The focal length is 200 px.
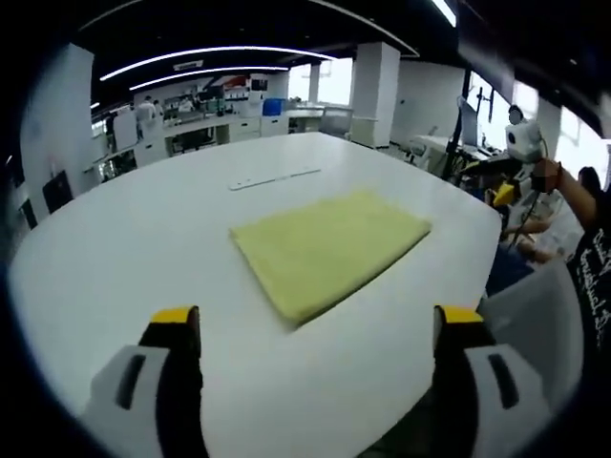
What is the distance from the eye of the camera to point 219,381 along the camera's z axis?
151 millimetres

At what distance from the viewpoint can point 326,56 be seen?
457.4 cm

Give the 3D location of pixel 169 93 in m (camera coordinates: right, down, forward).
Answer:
(-4.566, -4.141, 4.050)

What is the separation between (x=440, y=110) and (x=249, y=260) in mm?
5265

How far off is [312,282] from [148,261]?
30.5cm

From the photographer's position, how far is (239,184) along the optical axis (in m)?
0.54

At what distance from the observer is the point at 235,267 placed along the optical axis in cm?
29.3

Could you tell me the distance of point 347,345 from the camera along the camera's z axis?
203 mm

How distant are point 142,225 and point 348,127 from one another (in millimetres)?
2799

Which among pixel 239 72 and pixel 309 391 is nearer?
pixel 309 391

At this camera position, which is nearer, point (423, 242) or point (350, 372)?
point (350, 372)

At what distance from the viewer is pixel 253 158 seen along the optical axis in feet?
2.40

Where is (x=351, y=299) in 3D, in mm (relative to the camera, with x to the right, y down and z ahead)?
(52, 103, 261)

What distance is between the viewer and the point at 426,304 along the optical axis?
0.815ft

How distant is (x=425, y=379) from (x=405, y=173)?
28.09 inches

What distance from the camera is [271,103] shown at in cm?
235.6

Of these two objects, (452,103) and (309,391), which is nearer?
(309,391)

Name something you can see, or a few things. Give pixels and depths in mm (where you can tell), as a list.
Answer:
- white table (124,248)
- folded yellow garment (329,250): 339 mm
